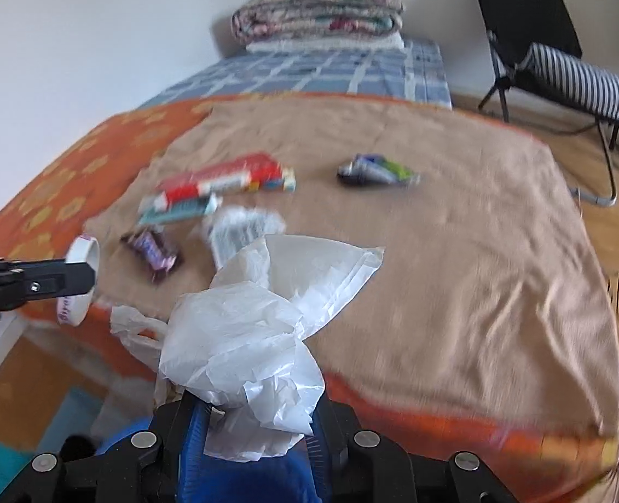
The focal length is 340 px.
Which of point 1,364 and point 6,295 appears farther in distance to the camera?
point 1,364

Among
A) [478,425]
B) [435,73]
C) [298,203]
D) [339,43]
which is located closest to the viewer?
[478,425]

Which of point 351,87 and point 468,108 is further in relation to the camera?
point 468,108

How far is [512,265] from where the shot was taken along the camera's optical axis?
297mm

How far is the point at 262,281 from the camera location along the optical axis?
0.431 feet

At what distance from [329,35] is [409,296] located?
1340mm

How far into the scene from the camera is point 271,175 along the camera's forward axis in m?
0.38

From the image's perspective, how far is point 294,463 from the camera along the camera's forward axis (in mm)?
236

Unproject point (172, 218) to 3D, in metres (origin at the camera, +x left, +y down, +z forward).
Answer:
(0.161, -0.042, 0.377)

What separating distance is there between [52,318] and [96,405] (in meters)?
0.22

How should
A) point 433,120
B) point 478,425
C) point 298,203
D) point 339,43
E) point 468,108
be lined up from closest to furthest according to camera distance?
point 478,425 < point 298,203 < point 433,120 < point 339,43 < point 468,108

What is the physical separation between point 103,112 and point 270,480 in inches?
43.69

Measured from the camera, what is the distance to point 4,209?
0.59m

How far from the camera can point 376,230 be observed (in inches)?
13.46

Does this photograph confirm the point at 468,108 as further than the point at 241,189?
Yes

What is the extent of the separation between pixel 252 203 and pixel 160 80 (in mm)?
1043

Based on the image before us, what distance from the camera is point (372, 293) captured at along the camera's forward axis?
0.943 ft

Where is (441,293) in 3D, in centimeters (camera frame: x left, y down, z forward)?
(-11.8, 3.4, 28.1)

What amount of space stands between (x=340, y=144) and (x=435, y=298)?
0.942 feet

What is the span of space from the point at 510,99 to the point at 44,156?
7.103ft

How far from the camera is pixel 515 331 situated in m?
0.25

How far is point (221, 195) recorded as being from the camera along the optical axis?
1.344ft

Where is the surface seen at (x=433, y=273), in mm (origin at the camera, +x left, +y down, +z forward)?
(-115, 18, 297)
